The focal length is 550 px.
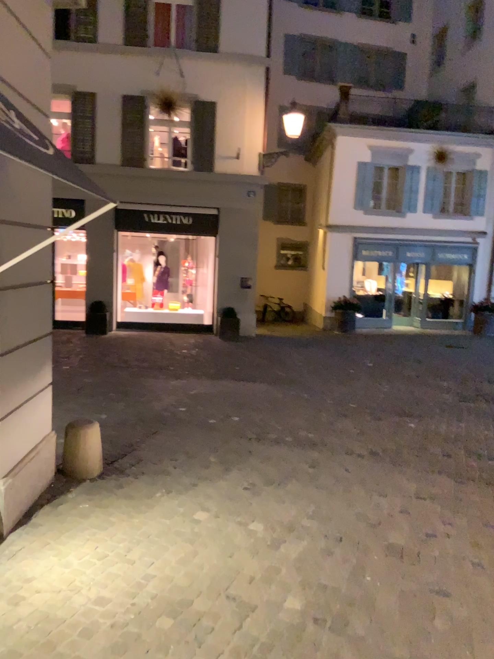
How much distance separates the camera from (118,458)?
189 inches

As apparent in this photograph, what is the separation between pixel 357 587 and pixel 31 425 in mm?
2389

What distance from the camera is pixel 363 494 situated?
4355 mm

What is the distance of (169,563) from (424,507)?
6.83 ft

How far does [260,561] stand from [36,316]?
2.24m

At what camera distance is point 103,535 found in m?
3.45

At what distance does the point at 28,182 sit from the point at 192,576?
271cm

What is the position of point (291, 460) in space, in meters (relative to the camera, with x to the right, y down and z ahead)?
(0.41, 1.26, 4.97)

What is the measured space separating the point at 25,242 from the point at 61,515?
6.12 feet

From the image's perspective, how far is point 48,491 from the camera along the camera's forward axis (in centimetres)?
405

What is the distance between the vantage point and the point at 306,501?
416 cm

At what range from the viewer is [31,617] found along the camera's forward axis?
2.61m

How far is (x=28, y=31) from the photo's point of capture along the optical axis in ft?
11.6

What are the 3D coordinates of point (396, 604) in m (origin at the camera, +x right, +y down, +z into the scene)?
(0.80, 1.50, 2.90)

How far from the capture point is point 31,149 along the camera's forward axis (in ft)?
6.97

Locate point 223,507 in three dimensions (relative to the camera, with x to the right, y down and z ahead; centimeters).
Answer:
(-16, 135, 399)

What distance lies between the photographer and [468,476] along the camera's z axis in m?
4.84
